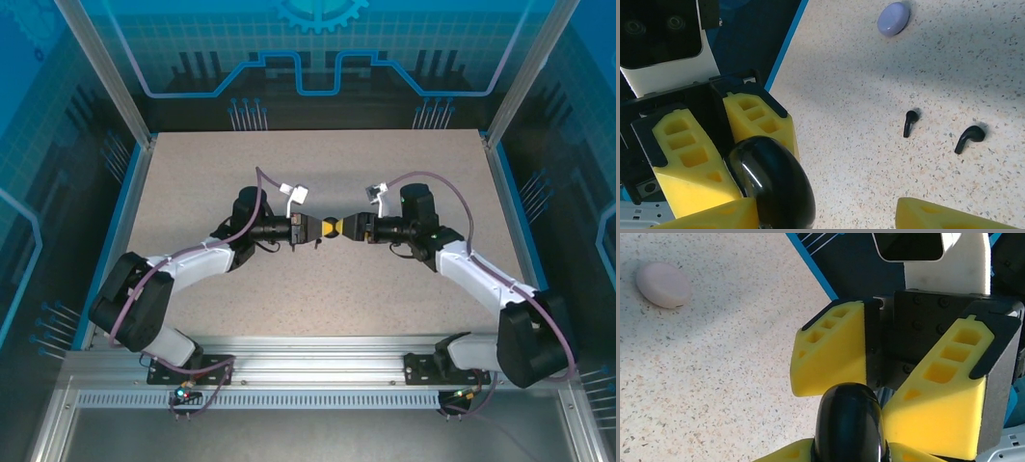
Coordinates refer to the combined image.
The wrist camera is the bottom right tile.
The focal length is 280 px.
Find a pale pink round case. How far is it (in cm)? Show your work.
Pixel: (663, 285)
Edges: (662, 261), (662, 307)
Size in the image = 307 − 261 = 46 px
Real size ≈ 4.8 cm
Depth = focal length × real size / size in the image = 280 × 4.8 / 46 = 29.2 cm
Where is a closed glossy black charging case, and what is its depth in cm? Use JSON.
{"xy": [849, 413], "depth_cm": 7.7}
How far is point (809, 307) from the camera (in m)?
0.54
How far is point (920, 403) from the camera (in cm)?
9.6
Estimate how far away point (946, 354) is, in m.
0.11
